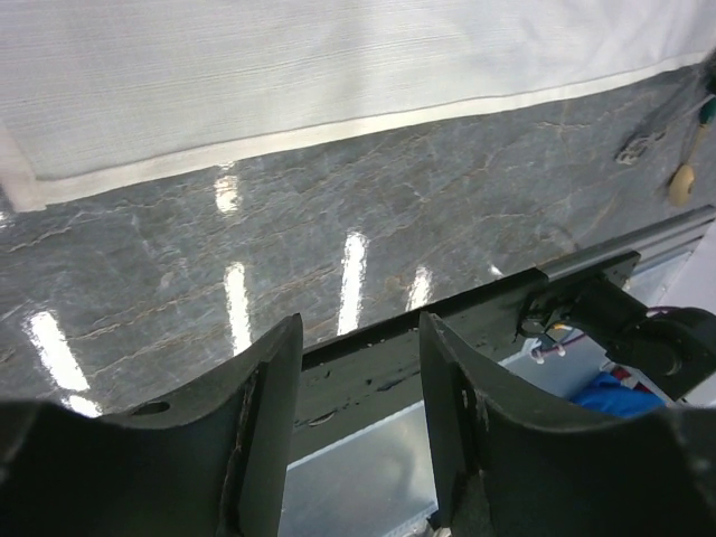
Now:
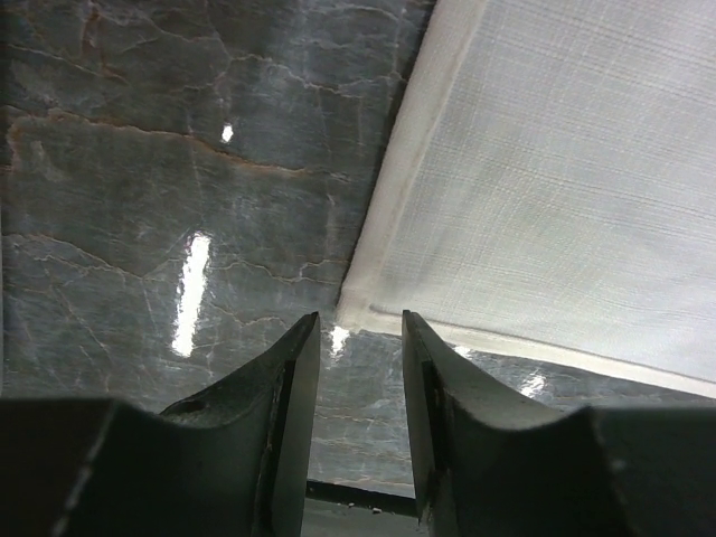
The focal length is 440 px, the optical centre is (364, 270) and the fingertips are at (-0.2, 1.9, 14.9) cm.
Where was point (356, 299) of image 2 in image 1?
[14, 175]
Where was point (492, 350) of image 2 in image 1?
[189, 168]
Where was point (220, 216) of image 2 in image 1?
out of view
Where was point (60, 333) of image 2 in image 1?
out of view
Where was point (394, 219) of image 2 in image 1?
out of view
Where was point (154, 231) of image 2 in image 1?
out of view
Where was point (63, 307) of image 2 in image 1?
out of view
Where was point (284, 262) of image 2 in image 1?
out of view
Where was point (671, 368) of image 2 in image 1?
[347, 114]
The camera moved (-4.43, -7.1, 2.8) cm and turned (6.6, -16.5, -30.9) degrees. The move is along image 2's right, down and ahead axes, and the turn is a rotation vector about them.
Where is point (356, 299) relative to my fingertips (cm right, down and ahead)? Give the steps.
In image 1: (14, 175)
Lens distortion: small
With the camera's turn undone = (14, 175) rotated by (-6.6, 16.5, 30.9) degrees = (254, 127)
Shift in y = 127 - 299 = -172 px
Pixels from centre = 127 - 270 = -143 px
Depth = (focal length · move down - pixels from centre · move ahead) / shift = (440 · (-7.1) - (-143) · 2.8) / (-172) = (-3124 - (-400.4)) / (-172) = -2723.6 / (-172) = 15.8 cm
Right of the camera = (x - centre x) · depth / focal length = (356 - 364) · 15.8 / 440 = -0.3 cm
Down from the camera = (y - centre y) · depth / focal length = (299 - 270) · 15.8 / 440 = 1.0 cm
Offset = (right, down, depth) - fingertips = (-0.3, 1.0, 15.8) - (-0.2, 1.9, 14.9) = (-0.1, -0.9, 0.9) cm
Would the fingertips close on that exact spot? maybe
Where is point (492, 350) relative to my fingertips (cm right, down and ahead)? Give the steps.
In image 1: (189, 168)
Lens distortion: small
With the camera's turn undone = (189, 168) rotated by (-6.6, 16.5, 30.9) degrees = (378, 185)
Shift in y = 185 - 350 = -165 px
Pixels from centre = 185 - 270 = -85 px
Depth = (focal length · move down - pixels from centre · move ahead) / shift = (440 · (-7.1) - (-85) · 2.8) / (-165) = (-3124 - (-238)) / (-165) = -2886 / (-165) = 17.5 cm
Right of the camera = (x - centre x) · depth / focal length = (492 - 364) · 17.5 / 440 = 5.1 cm
Down from the camera = (y - centre y) · depth / focal length = (350 - 270) · 17.5 / 440 = 3.2 cm
Offset = (right, down, depth) - fingertips = (5.1, 3.2, 17.5) - (-0.2, 1.9, 14.9) = (5.3, 1.3, 2.6) cm
Would the fingertips close on that exact spot? no
